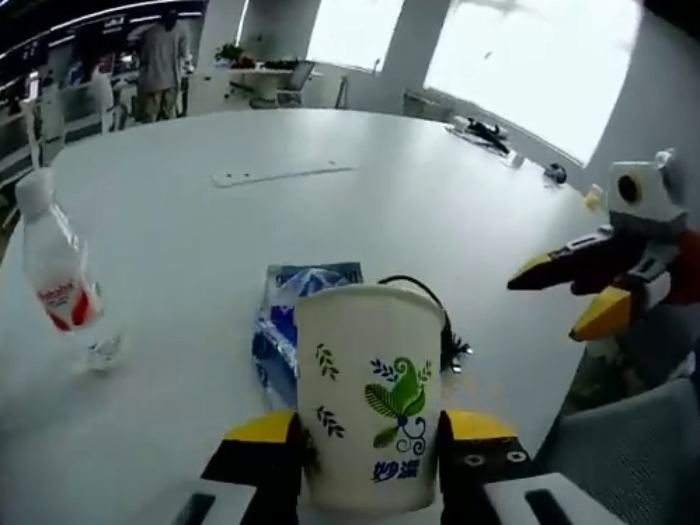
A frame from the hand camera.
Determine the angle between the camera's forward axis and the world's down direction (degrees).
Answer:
52°
